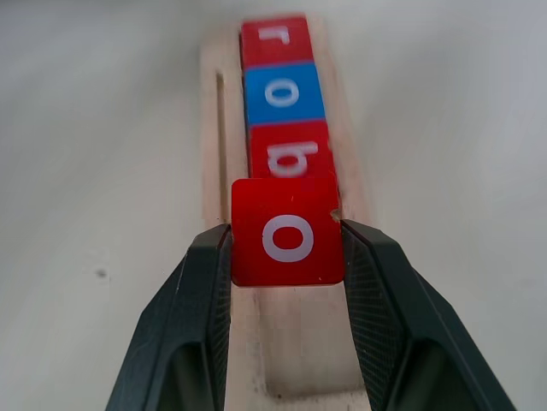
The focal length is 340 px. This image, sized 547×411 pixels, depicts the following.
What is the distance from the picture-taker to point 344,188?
0.12 m

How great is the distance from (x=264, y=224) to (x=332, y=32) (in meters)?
0.12

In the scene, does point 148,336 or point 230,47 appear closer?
point 148,336

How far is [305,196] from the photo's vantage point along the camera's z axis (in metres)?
0.10

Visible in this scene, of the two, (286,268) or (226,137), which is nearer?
(286,268)

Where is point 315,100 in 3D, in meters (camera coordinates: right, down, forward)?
(0.018, -0.040, 0.128)

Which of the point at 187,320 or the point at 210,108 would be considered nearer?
the point at 187,320

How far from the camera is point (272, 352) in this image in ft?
0.36

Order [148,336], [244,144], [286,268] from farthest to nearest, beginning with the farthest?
1. [244,144]
2. [286,268]
3. [148,336]

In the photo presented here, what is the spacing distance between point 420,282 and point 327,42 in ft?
0.44

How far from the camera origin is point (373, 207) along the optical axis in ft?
0.42

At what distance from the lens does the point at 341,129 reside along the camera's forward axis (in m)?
0.14

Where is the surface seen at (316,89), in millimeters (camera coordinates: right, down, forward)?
(19, -45, 130)

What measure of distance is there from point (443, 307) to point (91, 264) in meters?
0.12

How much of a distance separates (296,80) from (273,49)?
2.0 cm

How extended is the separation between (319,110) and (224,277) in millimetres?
77

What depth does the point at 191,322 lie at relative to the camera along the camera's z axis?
61 millimetres

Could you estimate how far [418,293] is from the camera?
6.5 centimetres

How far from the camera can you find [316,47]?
154 mm

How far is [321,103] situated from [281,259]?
0.07 m

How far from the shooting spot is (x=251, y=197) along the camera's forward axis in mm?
99

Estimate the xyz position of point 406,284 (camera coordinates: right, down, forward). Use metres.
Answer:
(0.027, 0.016, 0.066)

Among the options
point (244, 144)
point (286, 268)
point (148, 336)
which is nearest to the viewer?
point (148, 336)
